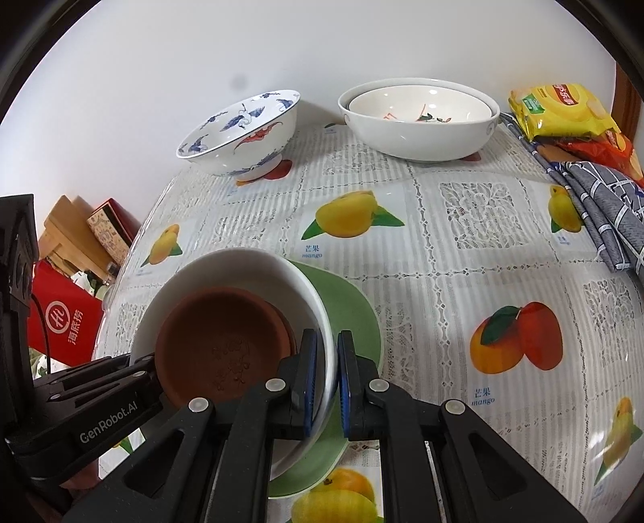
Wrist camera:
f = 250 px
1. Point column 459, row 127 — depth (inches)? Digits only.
6.7
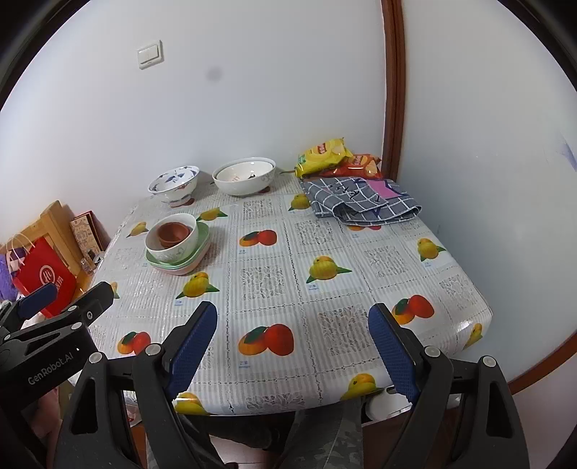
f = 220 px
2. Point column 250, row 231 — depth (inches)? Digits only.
20.0
